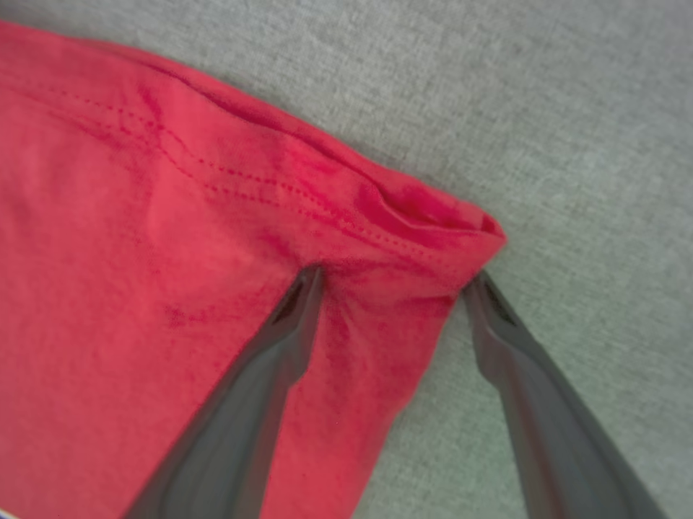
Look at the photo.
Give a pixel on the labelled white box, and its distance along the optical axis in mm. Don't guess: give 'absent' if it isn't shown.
absent
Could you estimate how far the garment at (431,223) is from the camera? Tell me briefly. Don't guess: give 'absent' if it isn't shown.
Its depth is about 100 mm.
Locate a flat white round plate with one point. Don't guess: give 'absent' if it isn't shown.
absent
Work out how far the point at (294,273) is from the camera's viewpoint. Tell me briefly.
Roughly 111 mm from the viewpoint.
